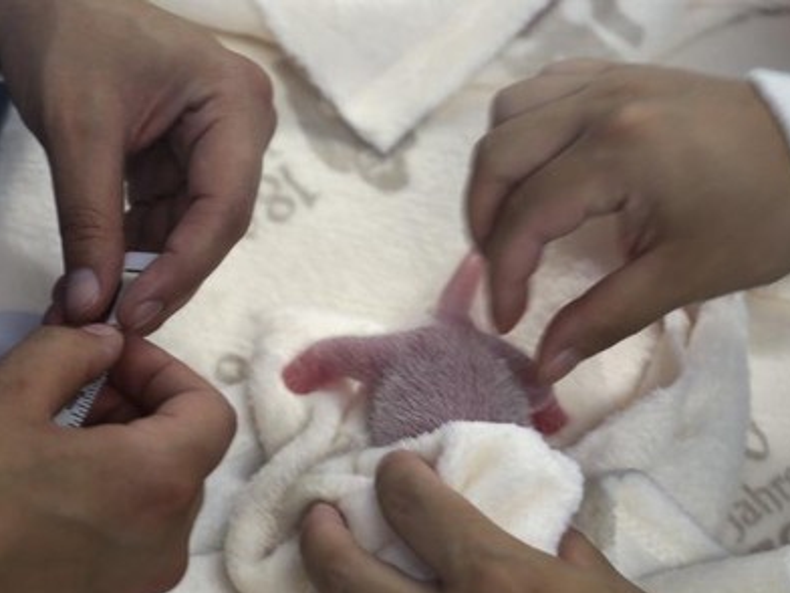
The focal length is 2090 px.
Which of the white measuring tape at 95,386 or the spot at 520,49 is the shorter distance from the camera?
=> the white measuring tape at 95,386
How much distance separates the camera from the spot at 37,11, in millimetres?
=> approximately 685 mm
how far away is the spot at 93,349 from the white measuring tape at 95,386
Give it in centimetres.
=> approximately 2.2 cm
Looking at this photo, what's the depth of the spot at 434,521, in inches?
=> approximately 24.1 in
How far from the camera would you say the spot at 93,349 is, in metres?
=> approximately 0.600 m
